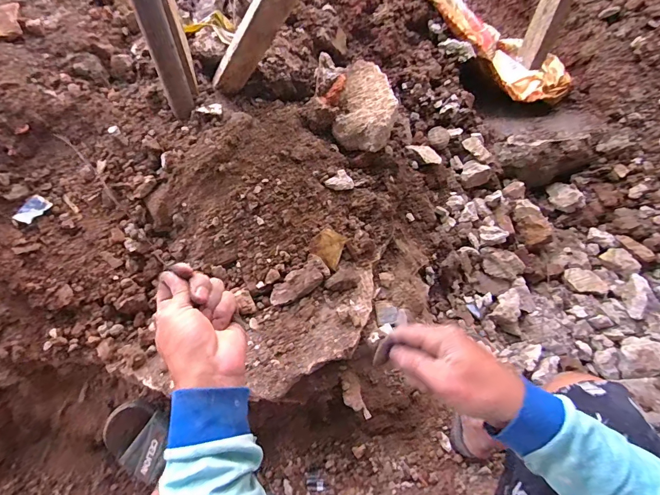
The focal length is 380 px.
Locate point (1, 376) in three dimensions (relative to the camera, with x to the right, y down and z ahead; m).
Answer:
(-0.595, 0.233, 0.680)

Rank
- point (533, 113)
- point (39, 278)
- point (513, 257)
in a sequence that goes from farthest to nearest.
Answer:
point (533, 113)
point (513, 257)
point (39, 278)

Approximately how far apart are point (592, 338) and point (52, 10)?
1.440m

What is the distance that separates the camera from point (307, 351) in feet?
2.308

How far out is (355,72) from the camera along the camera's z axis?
100.0 cm

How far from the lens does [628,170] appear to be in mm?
1141

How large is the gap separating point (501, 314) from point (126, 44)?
1.079 metres

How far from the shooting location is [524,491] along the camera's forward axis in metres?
0.419

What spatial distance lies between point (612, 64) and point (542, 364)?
37.40 inches

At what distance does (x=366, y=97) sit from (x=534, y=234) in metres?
0.596

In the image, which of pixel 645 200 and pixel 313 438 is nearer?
pixel 313 438

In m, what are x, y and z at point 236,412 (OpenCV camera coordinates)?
(-0.081, 0.142, 0.324)

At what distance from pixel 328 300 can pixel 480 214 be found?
1.915 ft

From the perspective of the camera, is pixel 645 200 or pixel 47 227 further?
pixel 645 200

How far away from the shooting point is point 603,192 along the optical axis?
115.7 cm

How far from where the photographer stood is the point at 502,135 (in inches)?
45.08

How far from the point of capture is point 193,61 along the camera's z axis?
80.9 centimetres

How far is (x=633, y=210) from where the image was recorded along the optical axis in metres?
1.115

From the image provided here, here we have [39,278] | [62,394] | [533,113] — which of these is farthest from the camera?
[533,113]

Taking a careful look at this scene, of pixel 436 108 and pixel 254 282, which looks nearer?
pixel 254 282

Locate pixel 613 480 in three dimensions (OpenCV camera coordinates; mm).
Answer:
(227, 186, 301)

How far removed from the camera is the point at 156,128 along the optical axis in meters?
0.774

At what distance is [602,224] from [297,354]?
101.9cm
